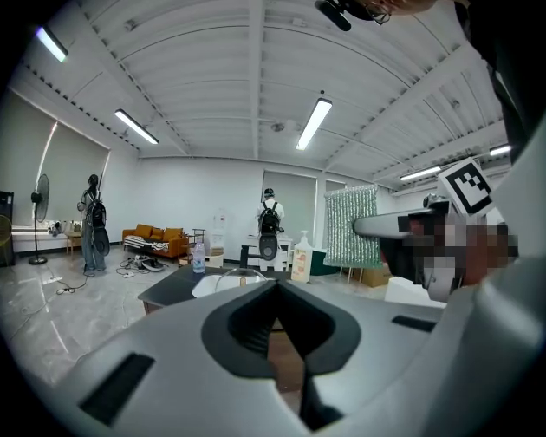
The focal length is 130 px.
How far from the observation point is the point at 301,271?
688 millimetres

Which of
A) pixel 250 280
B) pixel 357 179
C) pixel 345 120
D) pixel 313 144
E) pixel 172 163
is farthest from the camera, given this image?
pixel 357 179

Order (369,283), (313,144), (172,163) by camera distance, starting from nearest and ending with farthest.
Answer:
(369,283)
(313,144)
(172,163)

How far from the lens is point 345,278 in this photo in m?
2.43

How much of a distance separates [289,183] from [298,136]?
128.6 cm

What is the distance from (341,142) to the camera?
228.9cm

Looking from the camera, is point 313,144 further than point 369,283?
Yes

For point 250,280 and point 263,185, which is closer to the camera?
point 250,280

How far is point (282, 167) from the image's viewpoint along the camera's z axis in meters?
3.35

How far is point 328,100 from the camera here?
114.6cm

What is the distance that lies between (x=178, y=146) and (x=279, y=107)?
2373 mm

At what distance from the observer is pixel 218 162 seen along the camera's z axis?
3.09 m

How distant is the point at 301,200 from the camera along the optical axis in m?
3.42

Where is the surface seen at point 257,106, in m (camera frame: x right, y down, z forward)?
(-0.213, -1.564, 1.476)

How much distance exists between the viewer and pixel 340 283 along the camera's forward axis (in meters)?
2.21

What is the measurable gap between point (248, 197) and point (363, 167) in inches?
128.26

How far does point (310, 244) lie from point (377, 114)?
315.8 cm

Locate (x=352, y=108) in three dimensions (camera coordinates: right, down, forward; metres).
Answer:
(1.167, -1.618, 1.399)

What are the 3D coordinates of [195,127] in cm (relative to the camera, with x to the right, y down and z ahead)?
(-155.7, -181.4, 207.5)

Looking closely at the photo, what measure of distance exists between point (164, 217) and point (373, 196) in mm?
3973

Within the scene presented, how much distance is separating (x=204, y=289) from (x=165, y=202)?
3424mm

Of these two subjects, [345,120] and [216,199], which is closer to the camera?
[345,120]

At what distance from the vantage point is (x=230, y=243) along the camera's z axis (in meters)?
3.07
